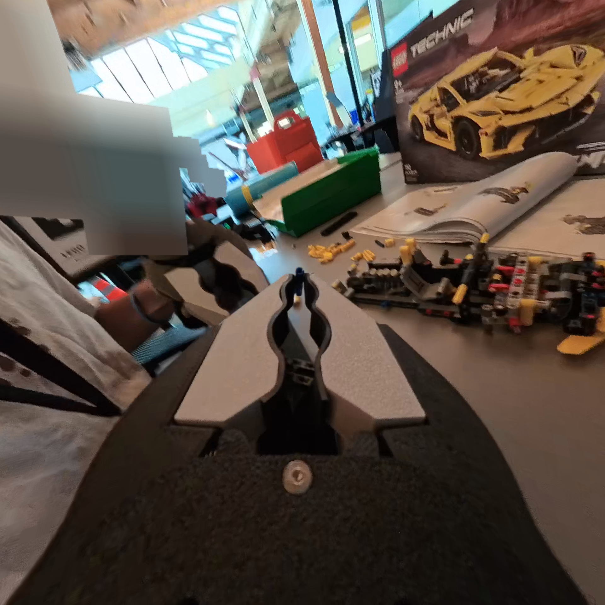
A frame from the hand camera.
distance from camera to point (186, 32)? Answer in m. -> 4.618
Work out how far point (32, 381) is from point (59, 257). Answer in m. -> 0.427
From the camera's point of view, which is nearer: point (437, 57) or point (377, 380)? -> point (377, 380)
From point (499, 463), how far is point (437, 57)? Answer in m. -> 0.623
